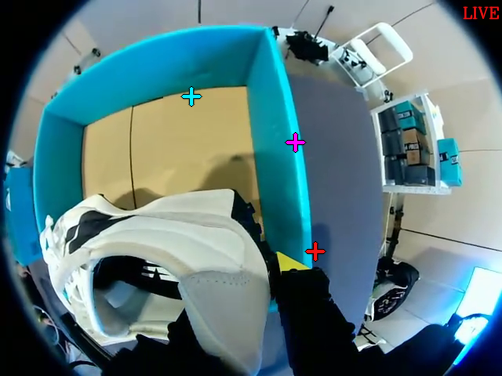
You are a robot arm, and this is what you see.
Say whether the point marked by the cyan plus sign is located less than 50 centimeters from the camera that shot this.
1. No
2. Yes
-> 2
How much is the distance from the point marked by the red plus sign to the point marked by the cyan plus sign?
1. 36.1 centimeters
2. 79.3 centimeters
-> 1
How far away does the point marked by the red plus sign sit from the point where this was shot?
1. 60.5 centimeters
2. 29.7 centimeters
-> 2
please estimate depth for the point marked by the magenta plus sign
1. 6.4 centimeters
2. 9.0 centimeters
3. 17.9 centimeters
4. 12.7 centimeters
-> 4
